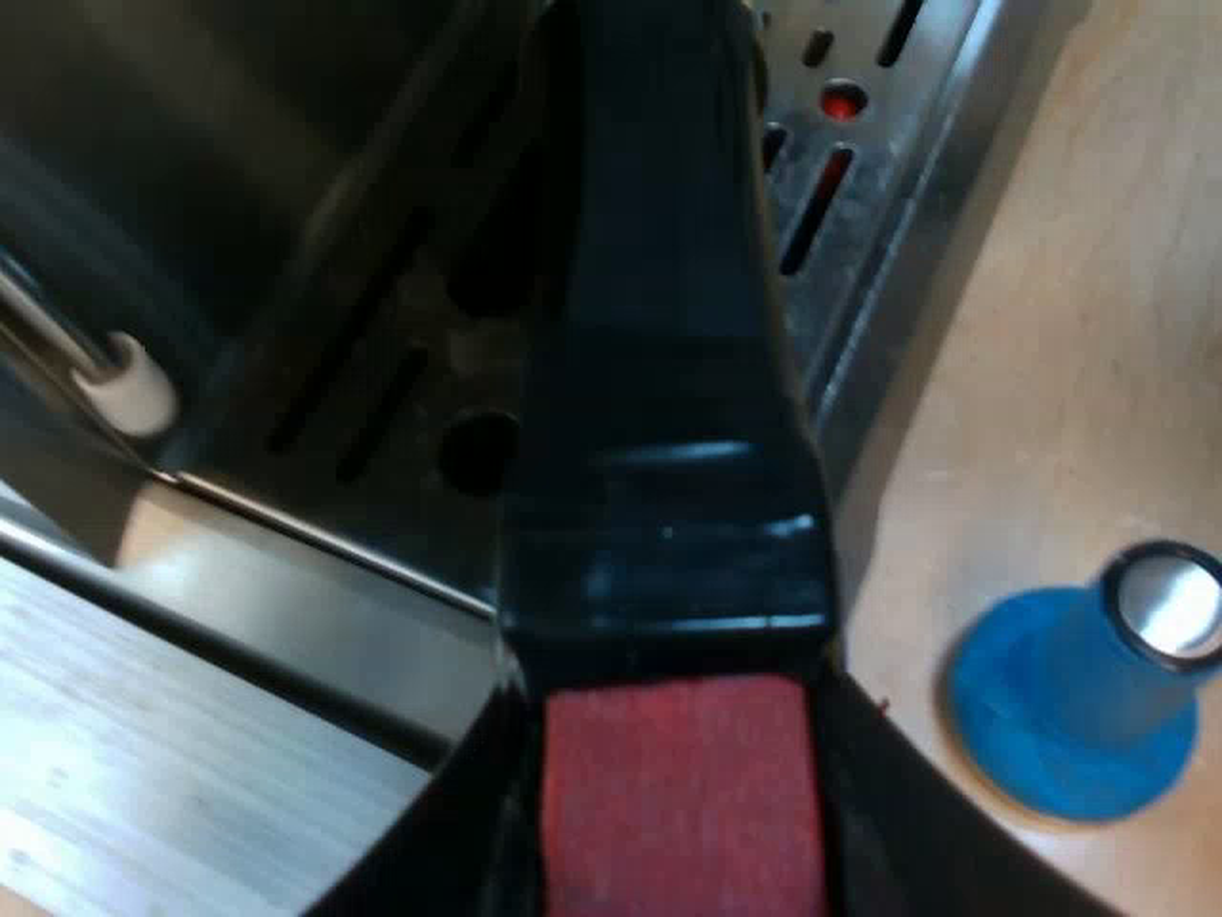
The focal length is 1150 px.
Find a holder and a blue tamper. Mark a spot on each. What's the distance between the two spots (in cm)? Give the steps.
Holder: pixel (659, 383), depth ≈ 9.4 cm
Blue tamper: pixel (1079, 698), depth ≈ 21.9 cm
Offset in the image plane ≈ 9.6 cm
Depth offset = 21.9 − 9.4 = 12.5 cm
Distance = √(offset in the image plane² + depth offset²) = √(9.6² + 12.5²) = 15.8 cm
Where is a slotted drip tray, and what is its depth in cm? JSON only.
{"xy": [879, 172], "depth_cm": 25.3}
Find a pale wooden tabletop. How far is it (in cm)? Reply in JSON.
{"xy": [1070, 383], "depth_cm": 29.3}
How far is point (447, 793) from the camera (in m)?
0.089
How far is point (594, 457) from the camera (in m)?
0.091
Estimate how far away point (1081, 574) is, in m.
0.272
